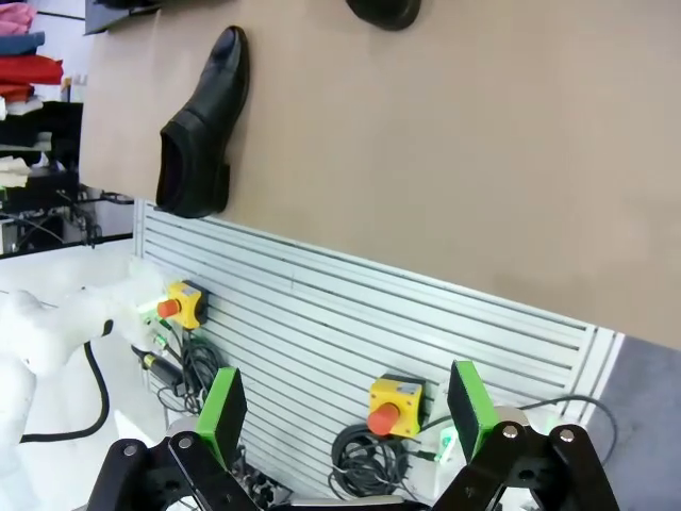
In three-dimensional space, how far apart are pixel (220, 326) and pixel (198, 96)?
[1] 24.1 centimetres
[2] 50.3 centimetres
[3] 5.5 centimetres
[4] 11.5 centimetres
2
Does pixel (150, 396) lie farther from the camera than pixel (535, 138)?
[1] Yes
[2] No
1
Camera-to-pixel (146, 243) range?
[1] 44.6 centimetres
[2] 11.0 centimetres
[3] 22.2 centimetres
[4] 89.6 centimetres
4
Along the optical axis, what's the offset from pixel (198, 96) to pixel (96, 95)?
[1] 11.4 centimetres
[2] 17.1 centimetres
[3] 25.6 centimetres
3
distance from camera to pixel (68, 96)?
[1] 114.9 centimetres
[2] 244.8 centimetres
2
Work out how far pixel (220, 326) is from the camera's viewpoint.
[1] 131.0 centimetres
[2] 79.7 centimetres
[3] 29.5 centimetres
[4] 48.5 centimetres
2
